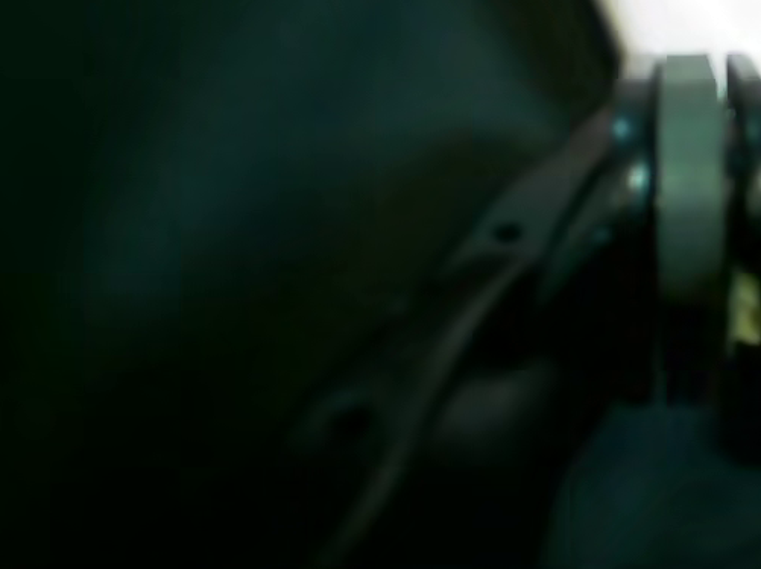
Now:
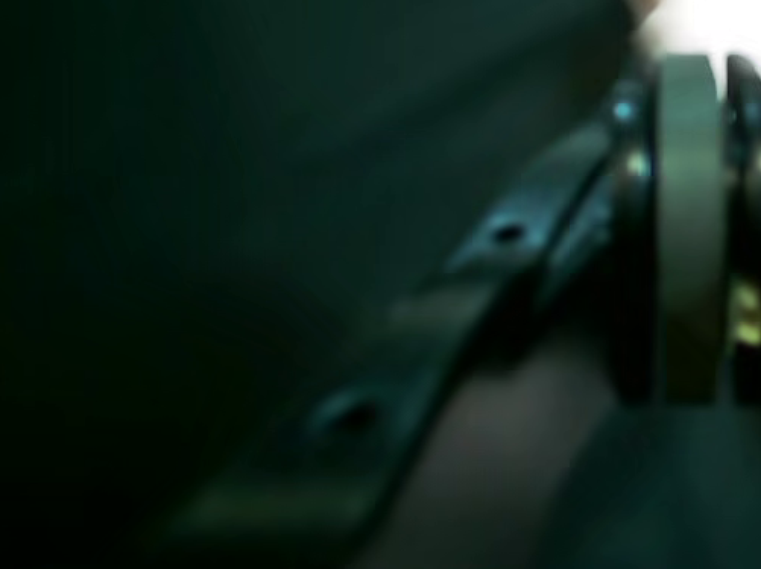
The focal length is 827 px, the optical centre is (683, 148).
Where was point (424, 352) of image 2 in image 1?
on the gripper
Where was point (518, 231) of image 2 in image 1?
on the gripper
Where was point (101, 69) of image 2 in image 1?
out of view
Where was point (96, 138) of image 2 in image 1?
out of view
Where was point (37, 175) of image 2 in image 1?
out of view
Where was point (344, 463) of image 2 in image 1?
on the gripper
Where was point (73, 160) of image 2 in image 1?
out of view
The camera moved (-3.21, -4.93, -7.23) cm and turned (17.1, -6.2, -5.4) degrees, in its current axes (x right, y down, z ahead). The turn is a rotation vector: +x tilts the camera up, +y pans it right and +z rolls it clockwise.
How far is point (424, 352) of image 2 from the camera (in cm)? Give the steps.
Same point in image 1: it moves with the camera, so can't triangulate
Estimated depth ≈ 6.8 cm
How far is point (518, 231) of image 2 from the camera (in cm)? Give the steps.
Same point in image 1: it moves with the camera, so can't triangulate
Estimated depth ≈ 8.5 cm
